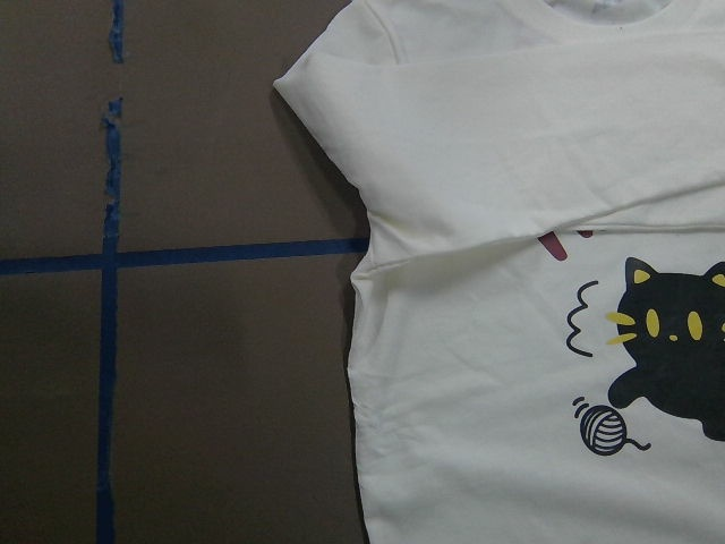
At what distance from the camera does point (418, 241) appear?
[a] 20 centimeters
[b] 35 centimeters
b
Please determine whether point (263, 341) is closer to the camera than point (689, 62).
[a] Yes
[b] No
a
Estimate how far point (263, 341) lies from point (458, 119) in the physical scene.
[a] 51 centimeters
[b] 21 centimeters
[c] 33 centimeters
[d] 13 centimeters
b
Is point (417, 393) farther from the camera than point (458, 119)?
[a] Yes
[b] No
b
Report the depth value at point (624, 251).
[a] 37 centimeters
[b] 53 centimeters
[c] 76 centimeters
a
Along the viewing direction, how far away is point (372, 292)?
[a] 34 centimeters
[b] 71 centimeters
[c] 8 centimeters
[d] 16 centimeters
a
